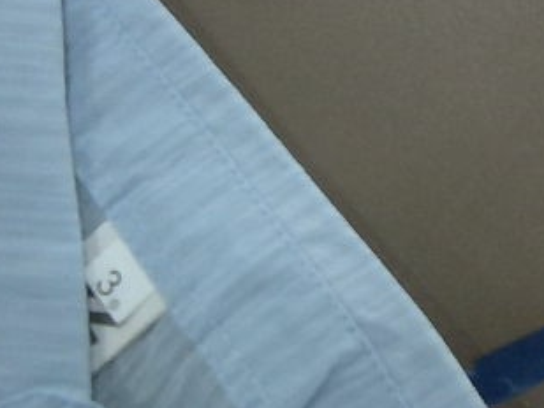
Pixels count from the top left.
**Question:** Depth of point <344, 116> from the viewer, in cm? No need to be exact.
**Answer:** 19 cm

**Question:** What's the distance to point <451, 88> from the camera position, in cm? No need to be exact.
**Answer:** 18 cm

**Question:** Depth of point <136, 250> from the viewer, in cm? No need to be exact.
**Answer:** 18 cm

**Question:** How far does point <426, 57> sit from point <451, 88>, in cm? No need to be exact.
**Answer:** 1 cm

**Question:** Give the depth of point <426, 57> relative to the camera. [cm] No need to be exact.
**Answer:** 19 cm

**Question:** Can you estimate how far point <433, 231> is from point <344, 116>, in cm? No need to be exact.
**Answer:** 3 cm

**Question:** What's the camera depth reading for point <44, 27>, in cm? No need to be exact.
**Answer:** 19 cm

